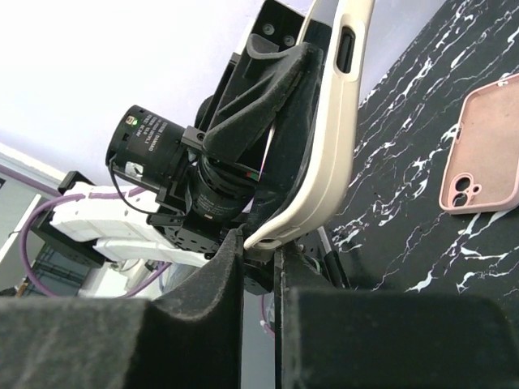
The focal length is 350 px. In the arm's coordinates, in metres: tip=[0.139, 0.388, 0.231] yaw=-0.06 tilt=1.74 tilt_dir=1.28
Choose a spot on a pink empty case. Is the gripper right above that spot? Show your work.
Pink empty case: at (491, 140)
Where the gripper would land: right of the picture
Error right in the picture ≈ 0.097 m, ignoring height (the point only appears left of the landing spot because of the viewpoint)
Error up in the picture ≈ 0.196 m
Picture right, in the arm's axes = (cos(yaw), sin(yaw)) = (cos(-0.06), sin(-0.06)) = (0.998, -0.060)
Picture up, in the arm's axes = (-sin(yaw), cos(yaw)) = (0.060, 0.998)
Move = error right * picture right + error up * picture up = 0.097 * (0.998, -0.060) + 0.196 * (0.060, 0.998) = (0.109, 0.190) m
Target = tip + move = (0.139, 0.388) + (0.109, 0.190) = (0.248, 0.578) m
Distance to move = sqrt(0.109^2 + 0.190^2) = 0.219 m
Lined up (within 0.02 m)? 0.219 >= 0.02, so no
